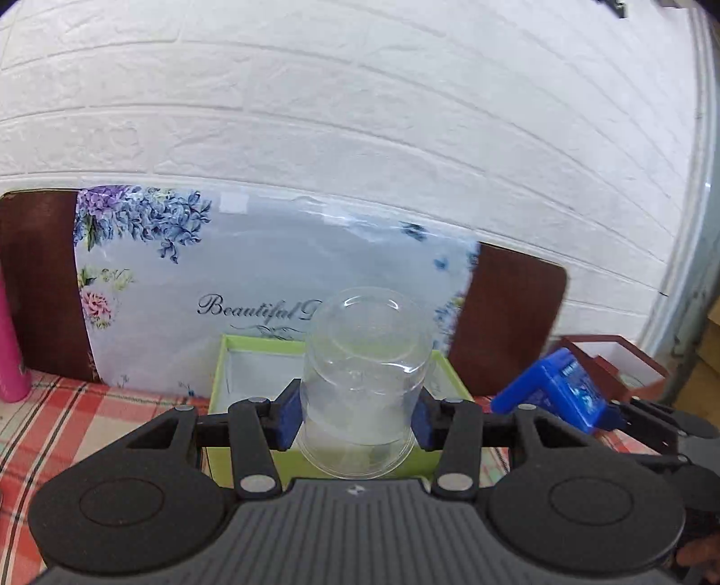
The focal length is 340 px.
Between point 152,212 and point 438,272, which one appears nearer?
point 152,212

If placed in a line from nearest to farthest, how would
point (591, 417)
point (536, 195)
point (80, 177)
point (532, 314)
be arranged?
point (591, 417) < point (80, 177) < point (536, 195) < point (532, 314)

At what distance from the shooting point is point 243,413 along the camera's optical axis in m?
0.094

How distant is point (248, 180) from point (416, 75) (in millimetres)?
222

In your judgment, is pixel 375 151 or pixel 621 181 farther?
pixel 621 181

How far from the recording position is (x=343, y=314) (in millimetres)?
149

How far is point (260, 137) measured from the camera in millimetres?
304

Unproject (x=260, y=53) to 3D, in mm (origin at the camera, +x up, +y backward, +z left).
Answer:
(258, -262, 97)

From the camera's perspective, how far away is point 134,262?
298mm

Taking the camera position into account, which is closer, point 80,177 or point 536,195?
point 80,177

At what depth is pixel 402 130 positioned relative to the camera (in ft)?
1.098

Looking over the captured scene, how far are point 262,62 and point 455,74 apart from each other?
0.219 metres

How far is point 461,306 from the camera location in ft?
1.399

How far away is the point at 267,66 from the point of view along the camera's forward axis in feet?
0.889

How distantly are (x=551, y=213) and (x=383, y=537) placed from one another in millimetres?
512

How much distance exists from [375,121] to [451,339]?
296 mm

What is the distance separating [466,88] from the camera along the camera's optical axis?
0.324m

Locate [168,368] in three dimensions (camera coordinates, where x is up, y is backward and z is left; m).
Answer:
(-0.079, -0.364, 0.233)

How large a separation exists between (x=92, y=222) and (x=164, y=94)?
15.6cm

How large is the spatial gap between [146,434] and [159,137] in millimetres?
326

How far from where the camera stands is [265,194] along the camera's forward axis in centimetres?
32.8

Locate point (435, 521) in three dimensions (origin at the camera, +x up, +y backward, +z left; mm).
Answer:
(-38, -49, -14)

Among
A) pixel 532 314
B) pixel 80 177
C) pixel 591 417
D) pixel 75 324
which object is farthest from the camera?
pixel 532 314
